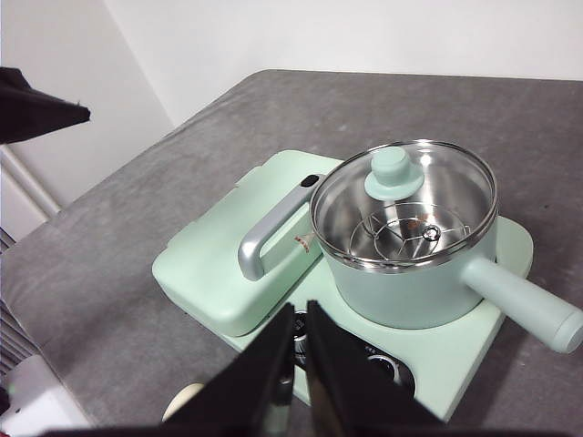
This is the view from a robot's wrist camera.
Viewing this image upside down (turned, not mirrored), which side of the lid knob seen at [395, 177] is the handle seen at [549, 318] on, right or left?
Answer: left
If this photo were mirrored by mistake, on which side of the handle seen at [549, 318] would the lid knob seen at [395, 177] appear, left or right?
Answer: right
